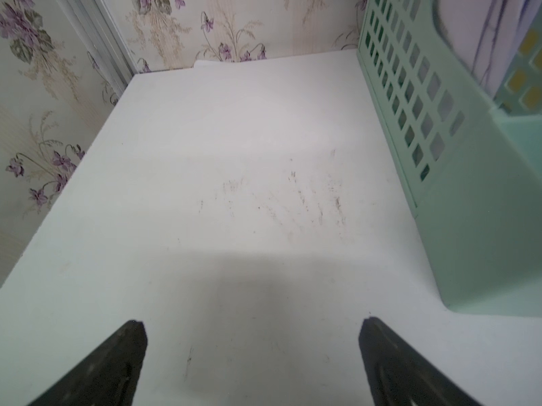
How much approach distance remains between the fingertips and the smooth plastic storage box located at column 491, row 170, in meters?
Close to 0.042 m.
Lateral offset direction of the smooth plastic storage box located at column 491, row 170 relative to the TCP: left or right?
Right.
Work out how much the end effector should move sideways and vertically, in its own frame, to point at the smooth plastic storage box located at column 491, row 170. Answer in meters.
The gripper should go 0.115 m to the right and 0.050 m up.
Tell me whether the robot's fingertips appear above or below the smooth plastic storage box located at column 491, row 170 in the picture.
In the picture, the robot's fingertips are below the smooth plastic storage box located at column 491, row 170.
